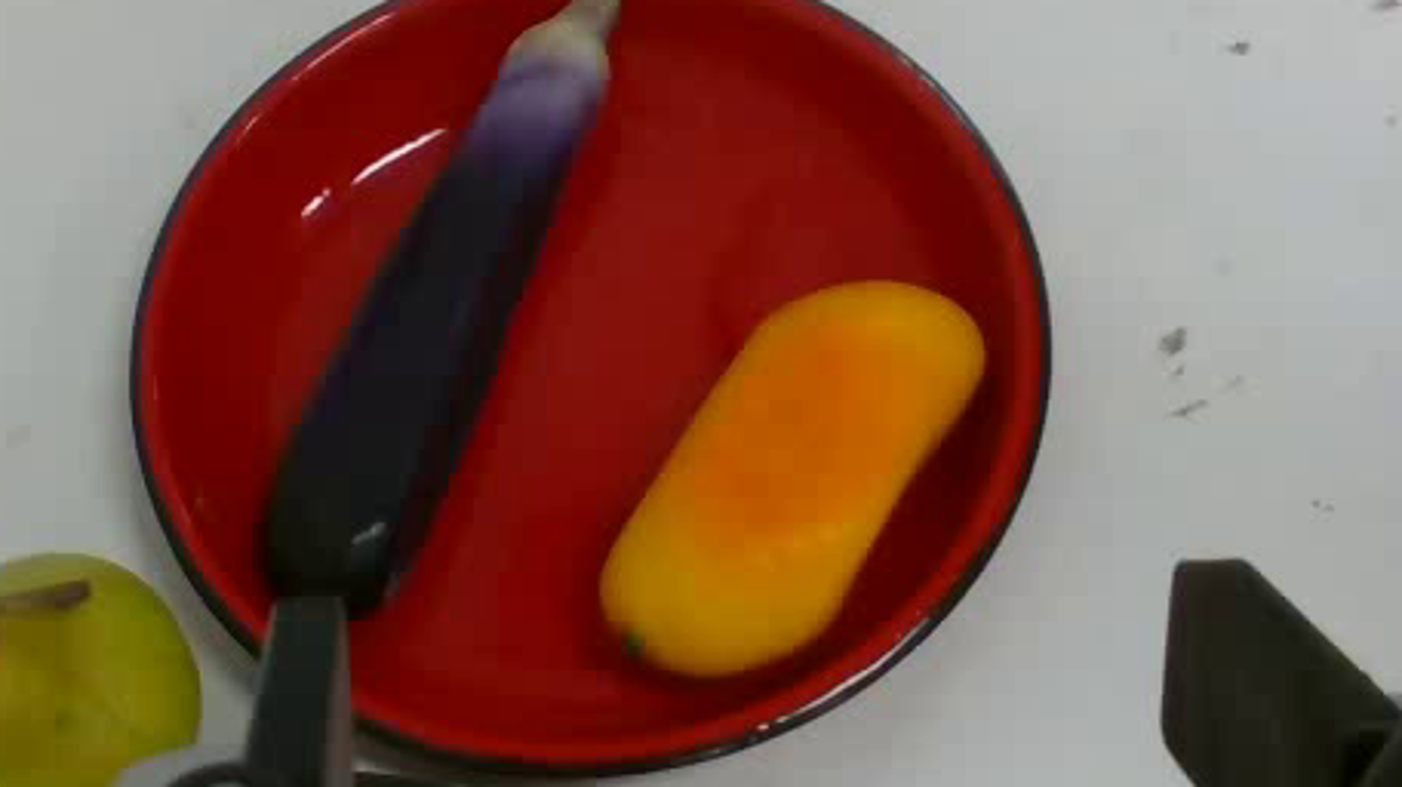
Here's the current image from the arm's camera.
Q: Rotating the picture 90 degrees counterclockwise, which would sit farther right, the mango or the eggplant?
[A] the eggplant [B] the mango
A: B
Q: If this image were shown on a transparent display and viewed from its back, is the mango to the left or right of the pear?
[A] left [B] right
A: A
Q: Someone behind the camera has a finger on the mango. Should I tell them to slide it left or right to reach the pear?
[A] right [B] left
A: B
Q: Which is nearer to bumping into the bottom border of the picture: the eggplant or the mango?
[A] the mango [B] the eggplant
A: A
